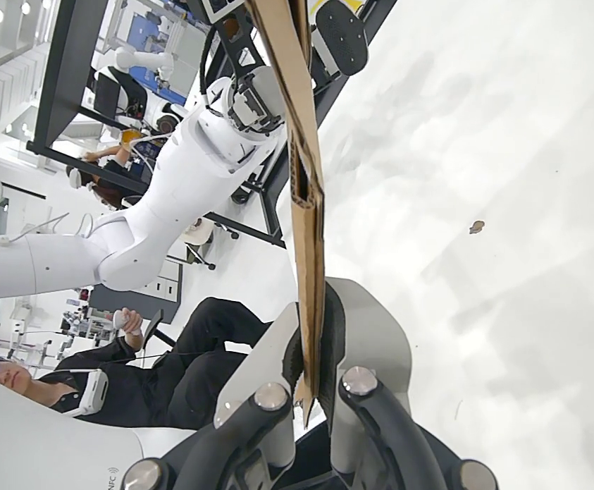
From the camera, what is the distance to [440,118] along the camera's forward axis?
37.9 cm

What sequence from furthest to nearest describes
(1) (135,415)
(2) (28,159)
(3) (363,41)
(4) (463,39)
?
1. (2) (28,159)
2. (1) (135,415)
3. (4) (463,39)
4. (3) (363,41)

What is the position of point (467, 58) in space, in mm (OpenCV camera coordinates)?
(182, -199, 373)

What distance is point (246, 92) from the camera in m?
0.348

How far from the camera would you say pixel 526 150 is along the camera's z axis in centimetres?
27.5

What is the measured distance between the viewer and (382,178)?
431 millimetres

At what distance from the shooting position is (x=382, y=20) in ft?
3.280

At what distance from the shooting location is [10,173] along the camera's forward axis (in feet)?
14.431

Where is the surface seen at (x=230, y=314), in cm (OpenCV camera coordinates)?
(-24.0, 25.7, 117.3)

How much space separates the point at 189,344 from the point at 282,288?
654 mm

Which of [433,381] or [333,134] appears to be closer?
[433,381]

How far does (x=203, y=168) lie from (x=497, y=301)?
1.290ft

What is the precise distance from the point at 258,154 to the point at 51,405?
1.037 metres

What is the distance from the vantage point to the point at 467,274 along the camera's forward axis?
282mm

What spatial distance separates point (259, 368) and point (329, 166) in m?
0.494

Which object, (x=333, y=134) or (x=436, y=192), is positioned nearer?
(x=436, y=192)

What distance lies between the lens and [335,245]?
0.469 metres

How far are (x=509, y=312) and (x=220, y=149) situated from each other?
0.387 metres

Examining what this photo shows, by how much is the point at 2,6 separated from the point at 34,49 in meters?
0.658

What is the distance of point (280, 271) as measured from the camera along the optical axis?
185.2 cm

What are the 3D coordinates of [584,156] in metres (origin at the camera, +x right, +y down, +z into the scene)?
(0.206, -0.064, 0.233)

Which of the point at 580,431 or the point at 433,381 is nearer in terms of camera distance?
the point at 580,431

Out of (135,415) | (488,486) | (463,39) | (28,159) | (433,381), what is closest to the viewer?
(488,486)
